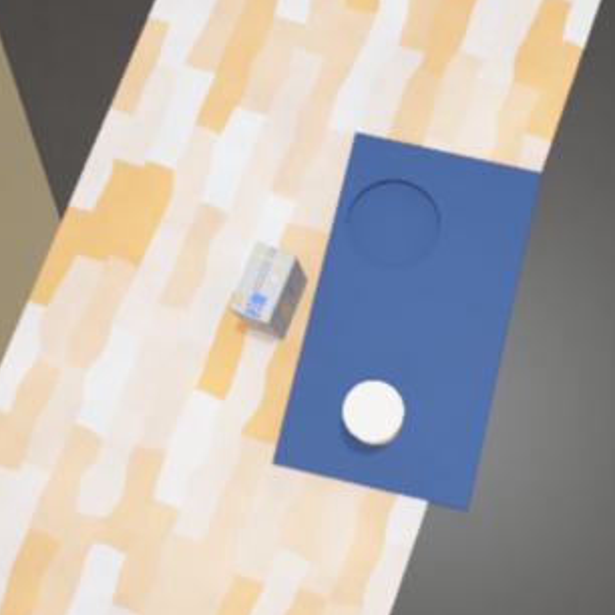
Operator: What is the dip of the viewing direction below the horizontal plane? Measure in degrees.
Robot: about 77°
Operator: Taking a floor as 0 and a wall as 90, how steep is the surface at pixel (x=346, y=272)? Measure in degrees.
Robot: about 0°
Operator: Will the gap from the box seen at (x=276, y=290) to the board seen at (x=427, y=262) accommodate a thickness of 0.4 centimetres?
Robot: yes
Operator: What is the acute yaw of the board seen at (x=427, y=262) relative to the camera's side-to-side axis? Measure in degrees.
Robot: about 76°
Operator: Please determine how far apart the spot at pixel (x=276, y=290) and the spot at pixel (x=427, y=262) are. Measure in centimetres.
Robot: about 9.5 centimetres
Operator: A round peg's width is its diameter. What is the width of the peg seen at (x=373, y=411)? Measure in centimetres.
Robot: about 2.8 centimetres
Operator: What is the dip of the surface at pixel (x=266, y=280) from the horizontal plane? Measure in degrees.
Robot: about 0°
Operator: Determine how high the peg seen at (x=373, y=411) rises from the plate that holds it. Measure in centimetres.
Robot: about 6.7 centimetres
